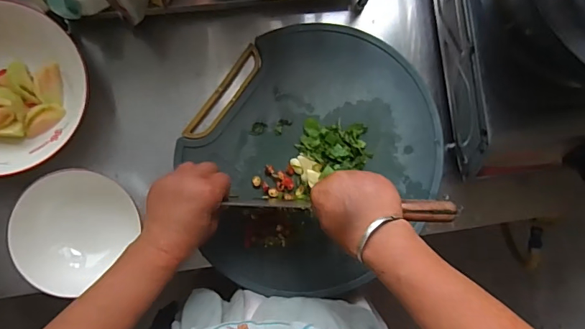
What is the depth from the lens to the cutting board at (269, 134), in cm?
59.0
